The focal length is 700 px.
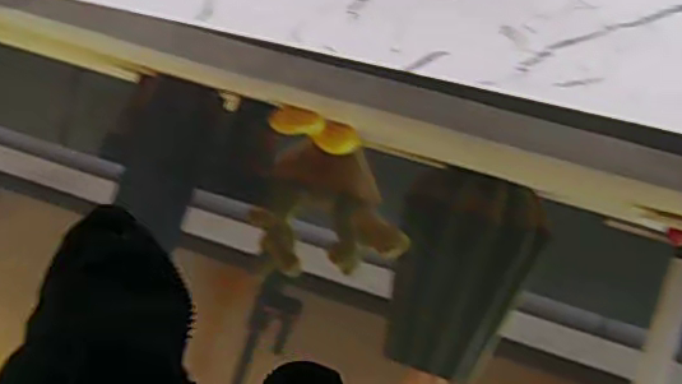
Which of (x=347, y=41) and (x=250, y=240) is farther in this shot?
(x=250, y=240)

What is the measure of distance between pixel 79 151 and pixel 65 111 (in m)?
0.049

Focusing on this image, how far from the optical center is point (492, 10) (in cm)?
30.0

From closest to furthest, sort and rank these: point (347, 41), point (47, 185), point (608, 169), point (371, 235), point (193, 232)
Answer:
point (347, 41) < point (608, 169) < point (371, 235) < point (193, 232) < point (47, 185)

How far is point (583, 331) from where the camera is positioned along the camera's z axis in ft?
1.864

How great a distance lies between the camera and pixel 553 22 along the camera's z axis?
0.288 metres

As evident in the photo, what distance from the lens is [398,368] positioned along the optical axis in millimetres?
615

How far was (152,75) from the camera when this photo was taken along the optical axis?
29.85 inches

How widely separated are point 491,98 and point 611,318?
8.59 inches

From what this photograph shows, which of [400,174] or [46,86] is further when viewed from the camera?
[46,86]

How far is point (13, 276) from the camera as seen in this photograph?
0.766 meters

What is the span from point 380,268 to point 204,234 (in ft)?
0.599

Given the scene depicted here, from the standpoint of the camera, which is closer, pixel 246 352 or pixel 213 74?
pixel 246 352

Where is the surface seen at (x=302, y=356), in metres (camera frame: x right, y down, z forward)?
(-0.035, 0.155, 0.645)

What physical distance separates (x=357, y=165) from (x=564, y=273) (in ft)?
0.705

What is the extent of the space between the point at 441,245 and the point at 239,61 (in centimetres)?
27.6

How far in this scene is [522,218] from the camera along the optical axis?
0.604m

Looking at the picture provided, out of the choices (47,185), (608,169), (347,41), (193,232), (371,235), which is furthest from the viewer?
(47,185)

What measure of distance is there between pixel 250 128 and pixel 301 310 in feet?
0.617

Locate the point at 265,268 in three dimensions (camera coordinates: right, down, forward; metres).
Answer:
(-0.071, 0.075, 0.670)

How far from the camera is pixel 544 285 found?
1.922ft

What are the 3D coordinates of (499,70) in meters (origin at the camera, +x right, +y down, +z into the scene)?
(0.078, -0.058, 0.348)

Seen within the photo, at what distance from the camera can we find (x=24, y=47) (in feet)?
2.608
